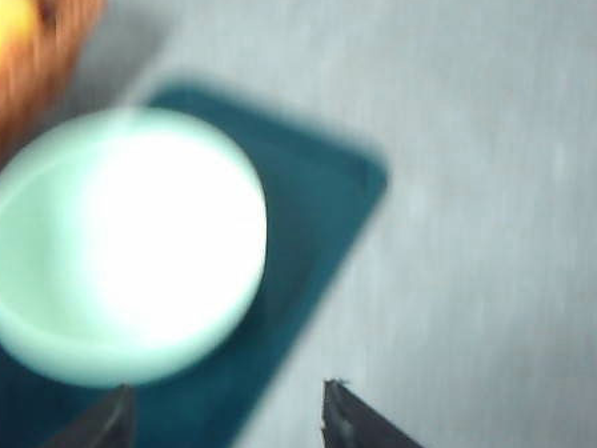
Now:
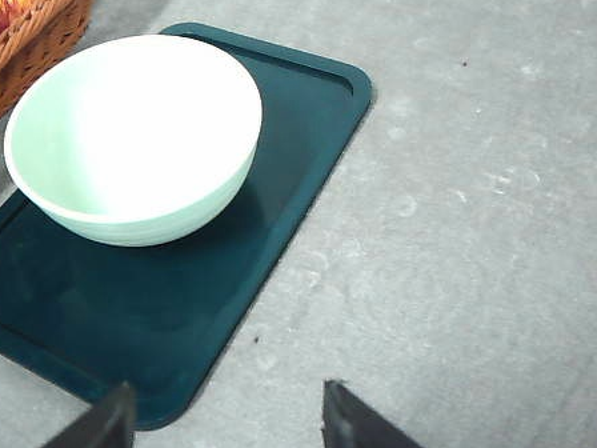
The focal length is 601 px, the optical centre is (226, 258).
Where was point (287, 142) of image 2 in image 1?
[291, 226]
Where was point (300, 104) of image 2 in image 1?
[308, 180]
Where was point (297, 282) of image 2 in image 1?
[296, 402]
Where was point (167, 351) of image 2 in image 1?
out of view
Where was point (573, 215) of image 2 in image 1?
out of view
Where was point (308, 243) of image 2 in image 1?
[310, 354]
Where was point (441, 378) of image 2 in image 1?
out of view
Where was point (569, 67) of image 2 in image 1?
out of view
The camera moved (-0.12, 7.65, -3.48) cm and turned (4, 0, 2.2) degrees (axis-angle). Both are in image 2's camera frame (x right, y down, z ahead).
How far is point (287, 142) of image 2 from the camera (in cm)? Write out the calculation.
Same point in image 1: (291, 226)
Lens distortion: small
With the camera's turn undone = (291, 226) rotated by (-4, 0, -2.2) degrees = (290, 266)
Disparity in y = 266 − 142 = 124 px
Pixels from centre = 266 − 258 = 8 px
Depth = (focal length × move down − pixels from centre × move ahead) ÷ disparity = (601 × 7.65 − 8 × (-3.48)) ÷ 124 = (4597.65 − (-27.84)) ÷ 124 = 4625.49 ÷ 124 = 37.3 cm
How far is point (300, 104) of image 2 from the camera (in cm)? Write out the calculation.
Same point in image 1: (308, 180)
Lens distortion: small
With the camera's turn undone = (308, 180) rotated by (-4, 0, -2.2) degrees = (305, 219)
Disparity in y = 219 − 104 = 115 px
Pixels from centre = 219 − 258 = -39 px
Depth = (focal length × move down − pixels from centre × move ahead) ÷ disparity = (601 × 7.65 − (-39) × (-3.48)) ÷ 115 = (4597.65 − 135.72) ÷ 115 = 4461.93 ÷ 115 = 38.8 cm
